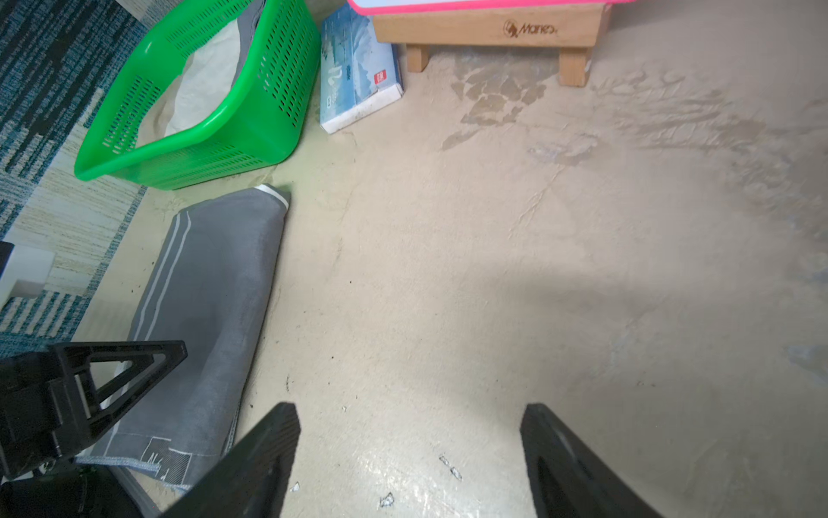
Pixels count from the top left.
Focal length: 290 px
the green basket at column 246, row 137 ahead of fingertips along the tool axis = 263 millimeters.
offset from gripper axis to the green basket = Left by 175 millimeters / up by 56 millimeters.
